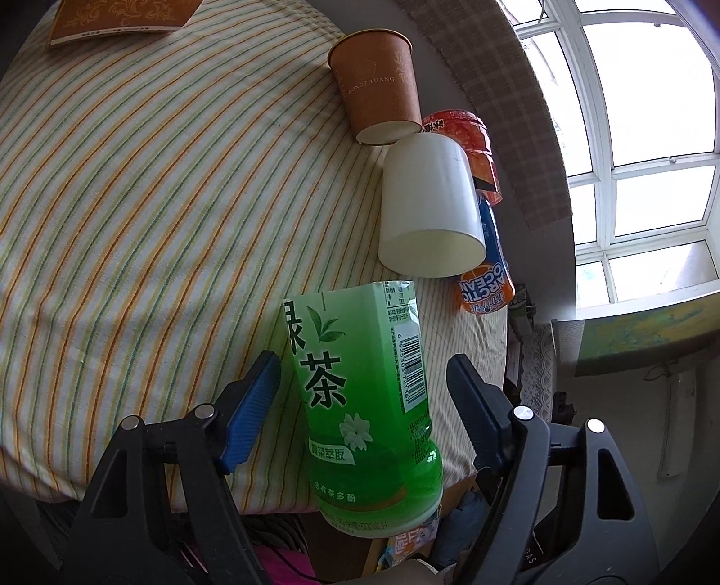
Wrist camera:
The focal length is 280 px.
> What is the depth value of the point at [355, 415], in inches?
~3.6 inches.
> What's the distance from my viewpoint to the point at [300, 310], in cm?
~10.1 centimetres.
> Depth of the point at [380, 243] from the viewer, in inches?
~6.9 inches.
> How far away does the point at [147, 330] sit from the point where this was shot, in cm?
~7.9 centimetres.
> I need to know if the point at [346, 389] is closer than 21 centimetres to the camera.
Yes.
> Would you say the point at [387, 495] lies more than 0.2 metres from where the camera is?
No.
